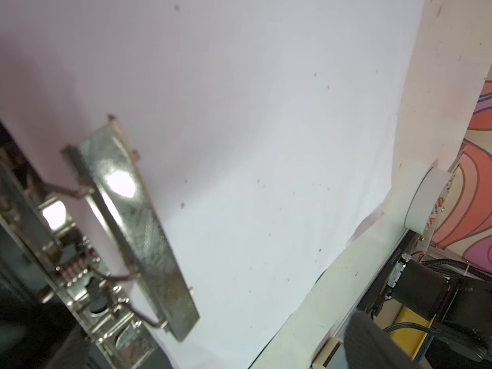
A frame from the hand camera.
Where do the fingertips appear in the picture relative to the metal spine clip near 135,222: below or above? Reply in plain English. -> The fingertips appear below the metal spine clip near 135,222 in the picture.
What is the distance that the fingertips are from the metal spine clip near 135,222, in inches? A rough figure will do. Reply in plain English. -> The distance from the fingertips to the metal spine clip near 135,222 is 2 inches.
